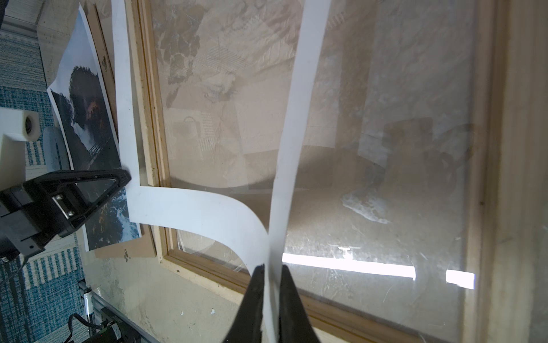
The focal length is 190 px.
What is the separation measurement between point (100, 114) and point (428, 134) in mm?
479

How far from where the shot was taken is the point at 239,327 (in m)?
0.060

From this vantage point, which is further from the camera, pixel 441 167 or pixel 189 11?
pixel 189 11

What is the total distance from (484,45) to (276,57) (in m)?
0.124

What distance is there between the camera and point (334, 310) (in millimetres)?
157

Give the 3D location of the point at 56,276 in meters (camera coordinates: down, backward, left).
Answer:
(0.305, -0.583, 0.655)

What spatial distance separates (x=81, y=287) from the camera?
1.987ft

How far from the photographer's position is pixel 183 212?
240 millimetres

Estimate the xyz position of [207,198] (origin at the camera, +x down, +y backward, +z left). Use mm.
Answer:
(31, -220, 72)

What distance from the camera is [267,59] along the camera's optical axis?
6.45 inches

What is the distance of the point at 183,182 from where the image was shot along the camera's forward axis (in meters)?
0.249

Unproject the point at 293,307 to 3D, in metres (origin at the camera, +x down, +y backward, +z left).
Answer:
(0.045, -0.067, -0.008)

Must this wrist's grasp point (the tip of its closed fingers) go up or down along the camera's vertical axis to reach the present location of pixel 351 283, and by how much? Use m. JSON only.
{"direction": "down", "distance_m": 0.032}

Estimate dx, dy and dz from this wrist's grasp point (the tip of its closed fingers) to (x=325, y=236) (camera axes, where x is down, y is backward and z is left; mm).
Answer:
(1, -61, -45)

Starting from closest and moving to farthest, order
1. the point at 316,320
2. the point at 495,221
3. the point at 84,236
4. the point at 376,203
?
the point at 495,221
the point at 376,203
the point at 316,320
the point at 84,236

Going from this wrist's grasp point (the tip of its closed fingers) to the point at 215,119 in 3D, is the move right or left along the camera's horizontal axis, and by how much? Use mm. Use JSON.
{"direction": "left", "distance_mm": 58}

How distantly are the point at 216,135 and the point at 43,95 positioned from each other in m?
0.772

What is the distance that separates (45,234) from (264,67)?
28.7 cm

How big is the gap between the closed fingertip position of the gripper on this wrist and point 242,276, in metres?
0.131

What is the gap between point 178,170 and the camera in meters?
0.251

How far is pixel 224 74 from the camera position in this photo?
0.191 metres

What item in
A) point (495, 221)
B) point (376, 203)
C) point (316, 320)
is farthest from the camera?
point (316, 320)

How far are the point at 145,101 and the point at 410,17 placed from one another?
0.275 metres

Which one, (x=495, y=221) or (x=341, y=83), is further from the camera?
(x=341, y=83)

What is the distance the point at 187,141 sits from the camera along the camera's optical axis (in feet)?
0.768

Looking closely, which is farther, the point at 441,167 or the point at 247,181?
the point at 247,181

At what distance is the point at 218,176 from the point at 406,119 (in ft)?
0.573
